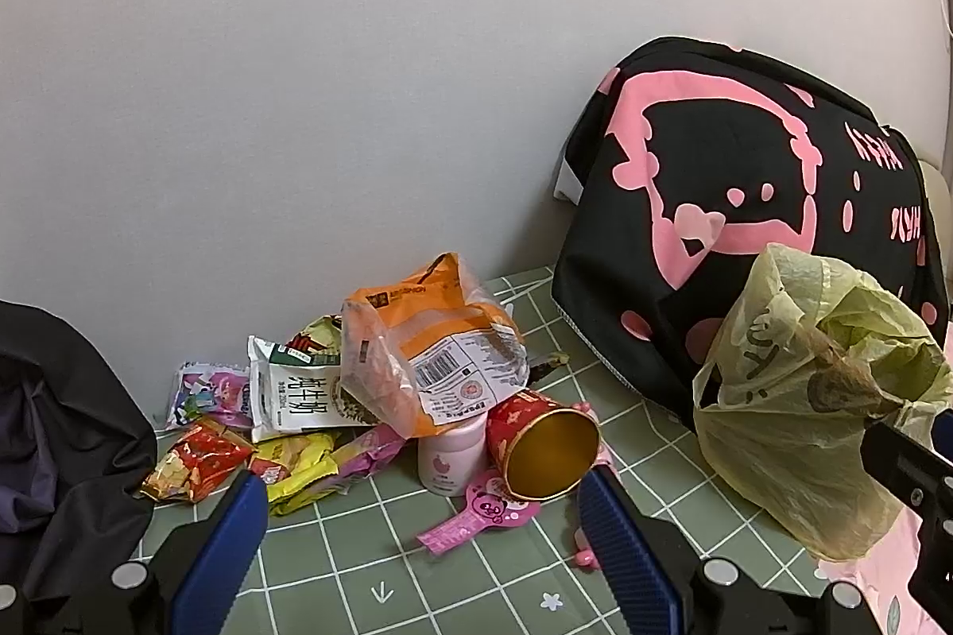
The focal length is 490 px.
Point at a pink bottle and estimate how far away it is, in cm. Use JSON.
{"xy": [449, 458], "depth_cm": 33.2}
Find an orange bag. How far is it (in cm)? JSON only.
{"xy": [426, 346], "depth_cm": 34.4}
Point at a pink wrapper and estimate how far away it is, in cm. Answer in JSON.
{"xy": [473, 513], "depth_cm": 32.2}
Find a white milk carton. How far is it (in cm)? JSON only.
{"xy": [294, 393], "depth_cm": 39.9}
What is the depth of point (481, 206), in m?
0.424
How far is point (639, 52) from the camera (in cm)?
37.4
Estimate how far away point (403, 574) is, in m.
0.308
